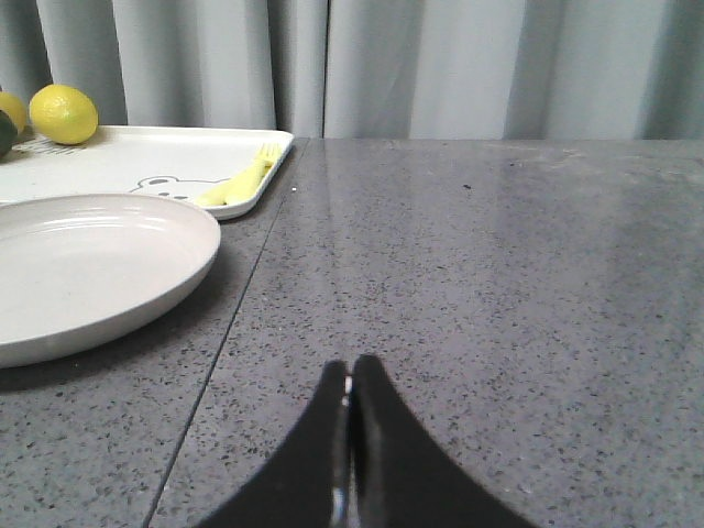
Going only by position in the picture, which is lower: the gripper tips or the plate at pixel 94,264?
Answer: In the picture, the gripper tips appear lower than the plate at pixel 94,264.
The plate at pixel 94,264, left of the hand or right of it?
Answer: Left, judging by the image.
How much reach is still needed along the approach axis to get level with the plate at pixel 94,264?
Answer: About 9 inches, forward only.
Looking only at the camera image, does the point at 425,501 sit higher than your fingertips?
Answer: No.
